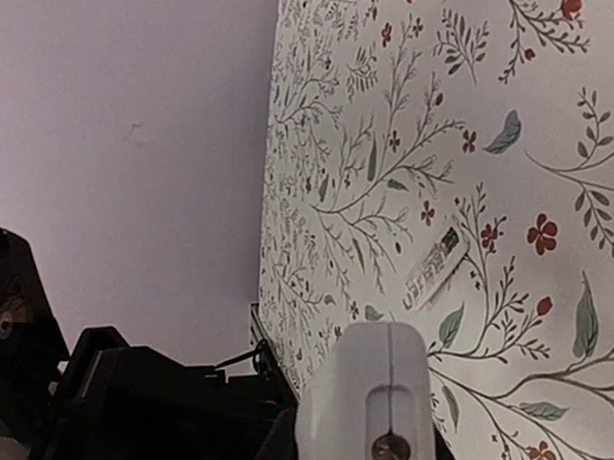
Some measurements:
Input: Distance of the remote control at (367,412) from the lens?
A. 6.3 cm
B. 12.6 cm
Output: A. 6.3 cm
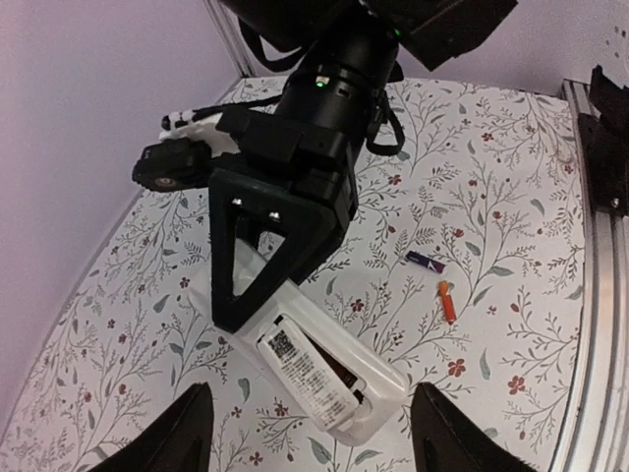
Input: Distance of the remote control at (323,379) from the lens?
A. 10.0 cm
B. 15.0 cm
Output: B. 15.0 cm
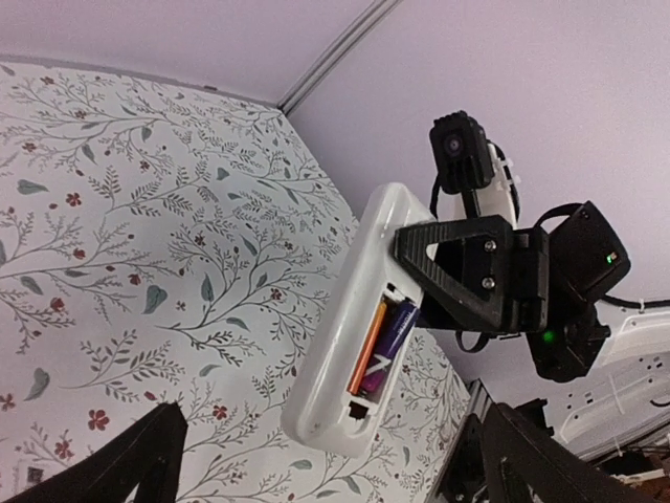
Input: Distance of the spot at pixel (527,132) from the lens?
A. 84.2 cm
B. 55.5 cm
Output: B. 55.5 cm
